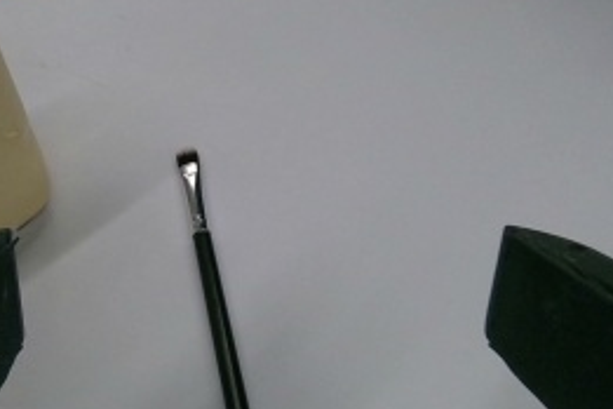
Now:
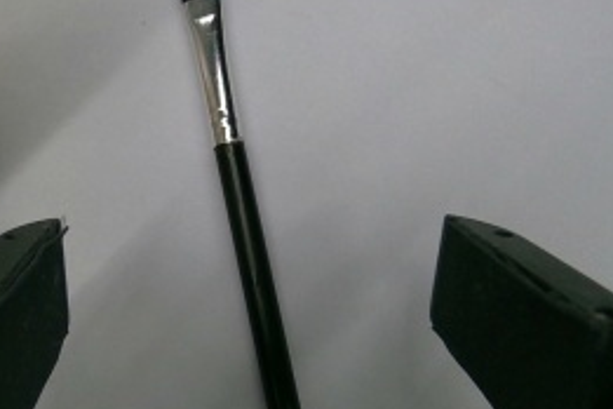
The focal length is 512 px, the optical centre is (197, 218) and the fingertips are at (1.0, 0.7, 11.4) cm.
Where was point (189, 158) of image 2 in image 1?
[177, 247]
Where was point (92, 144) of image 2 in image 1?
[117, 238]
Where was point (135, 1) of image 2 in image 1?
[150, 167]
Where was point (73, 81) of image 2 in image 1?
[110, 206]
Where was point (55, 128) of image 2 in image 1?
[95, 229]
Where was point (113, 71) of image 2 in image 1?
[134, 201]
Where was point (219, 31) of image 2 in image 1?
[198, 178]
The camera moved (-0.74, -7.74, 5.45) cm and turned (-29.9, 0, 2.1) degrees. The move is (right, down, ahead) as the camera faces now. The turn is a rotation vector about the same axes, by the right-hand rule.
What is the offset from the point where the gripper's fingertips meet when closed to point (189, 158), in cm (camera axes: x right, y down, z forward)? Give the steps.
Match in image 1: (177, 247)
Lens distortion: small
Corrected for the turn = (177, 247) rotated by (29.9, 0, -2.1) degrees = (170, -38)
Shift in y = -38 − 158 = -196 px
Pixels from centre = -38 − 218 = -256 px
Depth = (focal length × move down − pixels from centre × move ahead) ÷ shift = (512 × (-7.74) − (-256) × 5.45) ÷ (-196) = (-3962.88 − (-1395.2)) ÷ (-196) = -2567.68 ÷ (-196) = 13.1 cm
Right of the camera = (x − centre x) × depth ÷ focal length = (189 − 197) × 13.1 ÷ 512 = -0.2 cm
Down from the camera = (y − centre y) × depth ÷ focal length = (158 − 218) × 13.1 ÷ 512 = -1.5 cm
From the fingertips = (right, down, depth) − fingertips = (-0.2, -1.5, 13.1) − (1.0, 0.7, 11.4) = (-1.2, -2.2, 1.7) cm
If I closed now, would that point be between the fingertips? no
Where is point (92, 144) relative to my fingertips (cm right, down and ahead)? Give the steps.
Match in image 1: (117, 238)
Lens distortion: small
Corrected for the turn = (117, 238) rotated by (29.9, 0, -2.1) degrees = (102, -47)
Shift in y = -47 − 144 = -191 px
Pixels from centre = -47 − 218 = -265 px
Depth = (focal length × move down − pixels from centre × move ahead) ÷ shift = (512 × (-7.74) − (-265) × 5.45) ÷ (-191) = (-3962.88 − (-1444.25)) ÷ (-191) = -2518.63 ÷ (-191) = 13.2 cm
Right of the camera = (x − centre x) × depth ÷ focal length = (92 − 197) × 13.2 ÷ 512 = -2.7 cm
Down from the camera = (y − centre y) × depth ÷ focal length = (144 − 218) × 13.2 ÷ 512 = -1.9 cm
From the fingertips = (right, down, depth) − fingertips = (-2.7, -1.9, 13.2) − (1.0, 0.7, 11.4) = (-3.7, -2.6, 1.8) cm
If I closed now, would that point be between the fingertips? no
